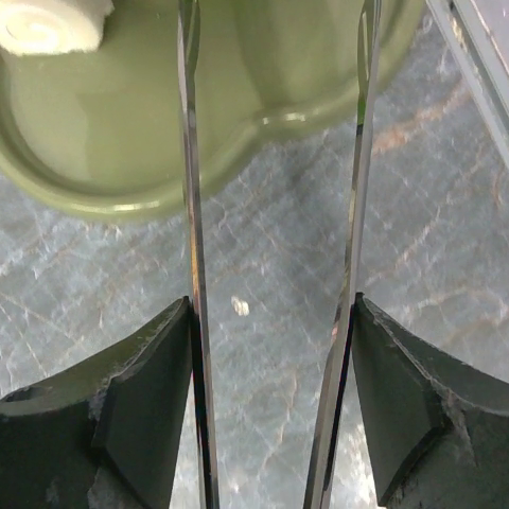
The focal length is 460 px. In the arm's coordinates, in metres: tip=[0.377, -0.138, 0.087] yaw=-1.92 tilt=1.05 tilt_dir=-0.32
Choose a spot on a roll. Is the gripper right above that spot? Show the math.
Roll: pixel (37, 27)
Spot straight below the gripper: (285, 315)
Offset right in the image: about -0.125 m
Offset up in the image: about 0.147 m
Image right, in the arm's axes = (cos(yaw), sin(yaw)) = (cos(-1.92), sin(-1.92)) = (-0.342, -0.940)
Image up, in the arm's axes = (-sin(yaw), cos(yaw)) = (0.940, -0.342)
Move = offset right * image right + offset up * image up = -0.125 * (-0.342, -0.940) + 0.147 * (0.940, -0.342) = (0.181, 0.067) m
Target = tip + move = (0.377, -0.138) + (0.181, 0.067) = (0.558, -0.071) m
Length of the move = sqrt(0.181^2 + 0.067^2) = 0.193 m
Lined up (within 0.02 m)? 0.193 >= 0.02, so no
